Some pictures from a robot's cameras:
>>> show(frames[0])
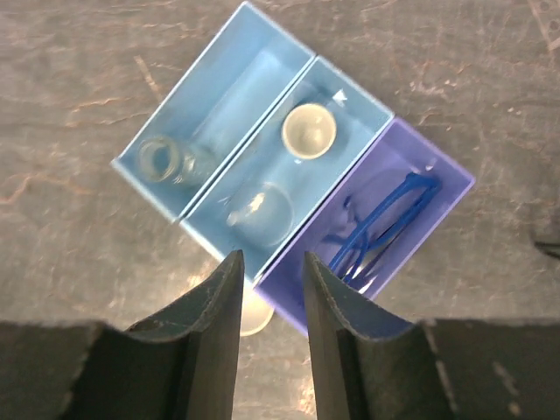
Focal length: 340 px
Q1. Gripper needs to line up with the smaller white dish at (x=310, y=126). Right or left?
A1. right

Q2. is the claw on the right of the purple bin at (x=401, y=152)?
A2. no

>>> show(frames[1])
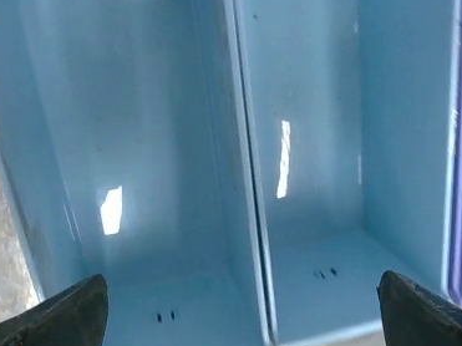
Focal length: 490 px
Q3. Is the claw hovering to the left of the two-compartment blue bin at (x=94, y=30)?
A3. no

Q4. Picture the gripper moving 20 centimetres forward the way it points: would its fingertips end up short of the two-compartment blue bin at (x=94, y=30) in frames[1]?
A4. no

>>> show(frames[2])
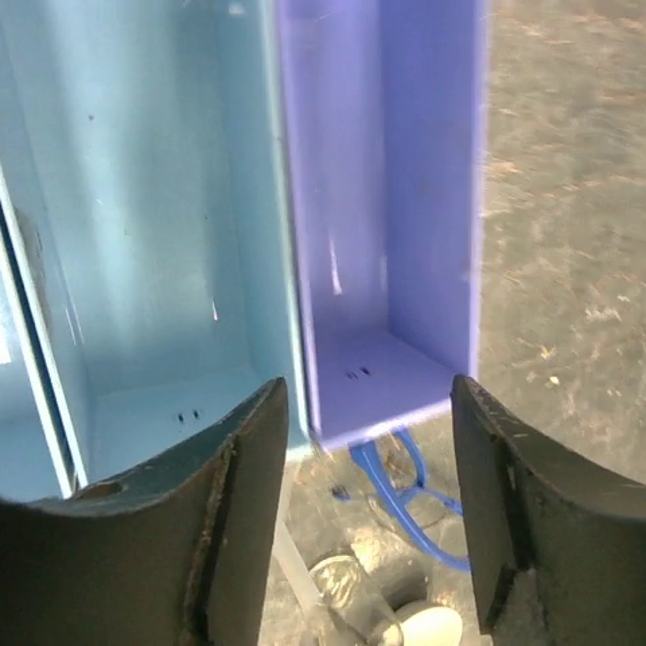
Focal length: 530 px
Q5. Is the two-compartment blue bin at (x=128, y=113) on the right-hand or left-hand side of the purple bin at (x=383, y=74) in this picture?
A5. left

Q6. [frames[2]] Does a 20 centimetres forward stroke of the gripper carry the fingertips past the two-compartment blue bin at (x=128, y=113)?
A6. yes

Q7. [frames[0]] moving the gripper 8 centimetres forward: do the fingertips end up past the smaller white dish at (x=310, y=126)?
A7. no

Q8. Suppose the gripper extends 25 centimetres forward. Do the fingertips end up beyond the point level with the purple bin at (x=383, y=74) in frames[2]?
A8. yes

